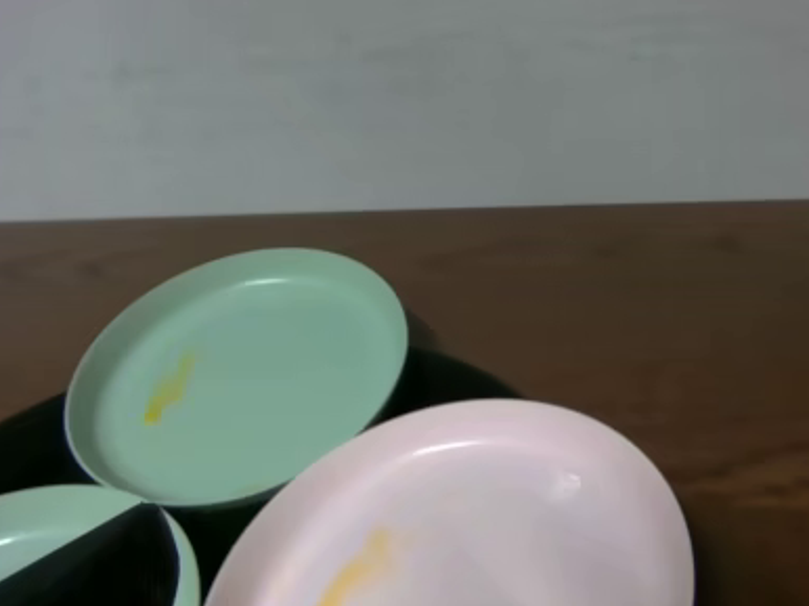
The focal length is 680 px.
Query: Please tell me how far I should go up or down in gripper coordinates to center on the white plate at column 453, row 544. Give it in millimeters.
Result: The gripper should go 136 mm down.
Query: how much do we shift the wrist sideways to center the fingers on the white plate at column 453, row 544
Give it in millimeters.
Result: Looks like 16 mm left.
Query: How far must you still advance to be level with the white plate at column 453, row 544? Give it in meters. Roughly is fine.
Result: Roughly 0.14 m.
